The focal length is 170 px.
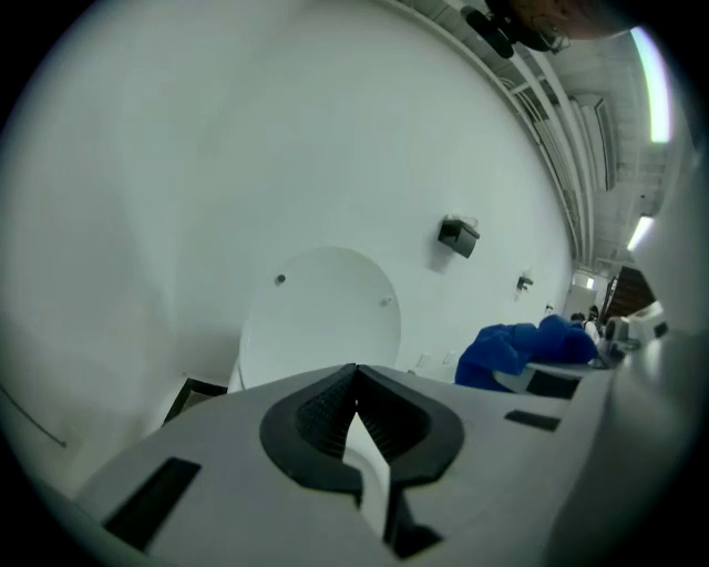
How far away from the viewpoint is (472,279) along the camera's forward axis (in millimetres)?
870

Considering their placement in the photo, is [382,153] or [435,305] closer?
[382,153]

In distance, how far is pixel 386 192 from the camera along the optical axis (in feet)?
1.971

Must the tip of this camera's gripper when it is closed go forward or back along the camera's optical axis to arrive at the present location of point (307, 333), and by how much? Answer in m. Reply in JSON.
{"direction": "forward", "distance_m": 0.241}

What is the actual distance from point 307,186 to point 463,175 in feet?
2.543

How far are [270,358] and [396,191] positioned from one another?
698 millimetres

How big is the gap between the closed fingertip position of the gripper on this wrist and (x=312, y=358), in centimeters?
29.5

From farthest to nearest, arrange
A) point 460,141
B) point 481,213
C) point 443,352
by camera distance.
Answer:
point 443,352
point 481,213
point 460,141

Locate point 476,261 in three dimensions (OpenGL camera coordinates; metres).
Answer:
(0.718, 0.127, -0.848)

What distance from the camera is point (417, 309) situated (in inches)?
31.07

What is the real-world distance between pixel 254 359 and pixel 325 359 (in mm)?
157

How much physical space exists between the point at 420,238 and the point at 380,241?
19.7 centimetres

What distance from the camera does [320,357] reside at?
1.202ft

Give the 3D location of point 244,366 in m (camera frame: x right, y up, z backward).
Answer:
(-0.225, -0.170, -0.287)

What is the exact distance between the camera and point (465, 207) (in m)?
0.734

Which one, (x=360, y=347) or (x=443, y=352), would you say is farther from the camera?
(x=443, y=352)

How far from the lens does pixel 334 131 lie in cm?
48.6

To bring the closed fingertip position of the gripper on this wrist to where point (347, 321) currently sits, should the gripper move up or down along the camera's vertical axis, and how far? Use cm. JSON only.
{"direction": "down", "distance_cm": 3.5}

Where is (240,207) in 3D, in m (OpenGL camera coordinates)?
(-0.381, 0.256, -0.472)

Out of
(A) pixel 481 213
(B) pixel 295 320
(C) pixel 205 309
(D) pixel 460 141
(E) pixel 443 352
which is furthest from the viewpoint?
(E) pixel 443 352

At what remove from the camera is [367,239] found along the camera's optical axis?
0.627 meters

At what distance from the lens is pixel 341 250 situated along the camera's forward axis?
355mm

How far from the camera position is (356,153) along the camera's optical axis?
1.744 ft

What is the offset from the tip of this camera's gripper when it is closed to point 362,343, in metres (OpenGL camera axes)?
(0.013, -0.095, -0.286)

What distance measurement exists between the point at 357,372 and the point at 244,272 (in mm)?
584

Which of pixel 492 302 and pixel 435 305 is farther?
pixel 492 302

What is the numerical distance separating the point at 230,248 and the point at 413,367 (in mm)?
1068
